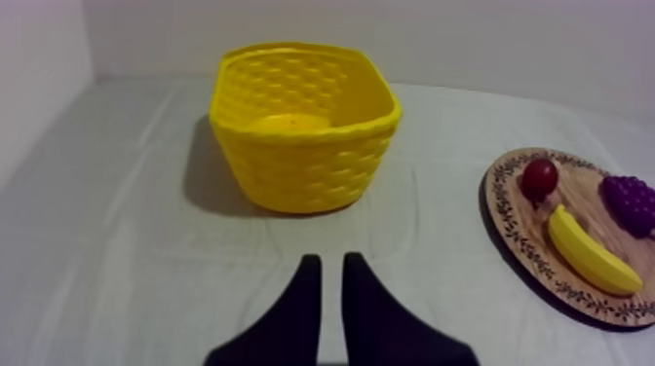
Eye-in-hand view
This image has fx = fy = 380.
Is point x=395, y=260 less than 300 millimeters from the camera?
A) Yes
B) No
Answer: B
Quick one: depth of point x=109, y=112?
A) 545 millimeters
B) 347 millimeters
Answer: A
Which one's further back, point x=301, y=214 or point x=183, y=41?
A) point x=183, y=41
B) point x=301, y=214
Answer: A
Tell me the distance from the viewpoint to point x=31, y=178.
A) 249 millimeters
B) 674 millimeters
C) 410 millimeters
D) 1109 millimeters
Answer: C
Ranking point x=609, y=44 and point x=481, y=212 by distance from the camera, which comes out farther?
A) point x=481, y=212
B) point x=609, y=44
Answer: B
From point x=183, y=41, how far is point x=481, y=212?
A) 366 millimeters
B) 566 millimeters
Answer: B
